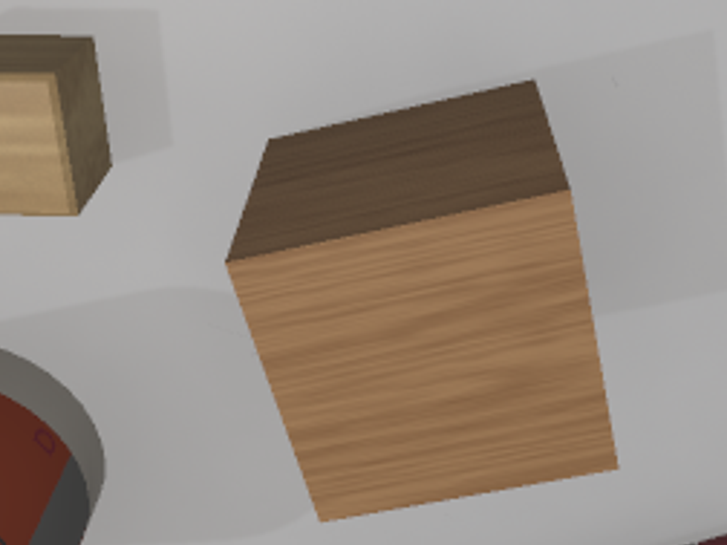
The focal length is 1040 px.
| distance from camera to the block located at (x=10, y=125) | 192 millimetres. |
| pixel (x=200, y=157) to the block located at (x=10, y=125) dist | 43 millimetres. |
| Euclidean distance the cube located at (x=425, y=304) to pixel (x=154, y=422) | 109 millimetres. |
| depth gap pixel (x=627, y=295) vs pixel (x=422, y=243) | 67 millimetres. |
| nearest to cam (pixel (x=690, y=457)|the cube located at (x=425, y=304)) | The cube located at (x=425, y=304). |
